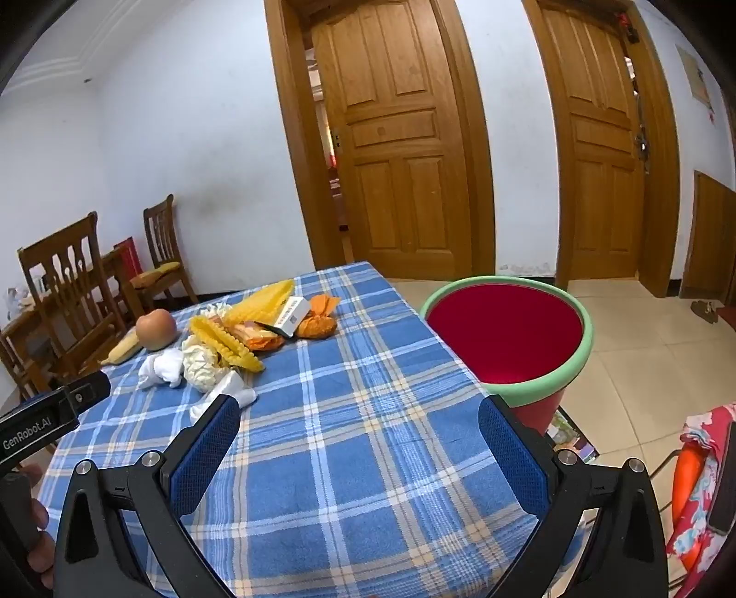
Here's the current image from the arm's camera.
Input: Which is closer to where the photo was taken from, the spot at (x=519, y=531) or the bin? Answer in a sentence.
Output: Between the spot at (x=519, y=531) and the bin, the one more in the foreground is the spot at (x=519, y=531).
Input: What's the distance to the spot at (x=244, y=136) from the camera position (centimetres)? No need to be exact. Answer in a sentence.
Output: From the lens, the spot at (x=244, y=136) is about 127 cm away.
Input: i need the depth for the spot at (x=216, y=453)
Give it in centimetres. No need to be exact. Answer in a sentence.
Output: The picture puts the spot at (x=216, y=453) at a depth of 8 cm.
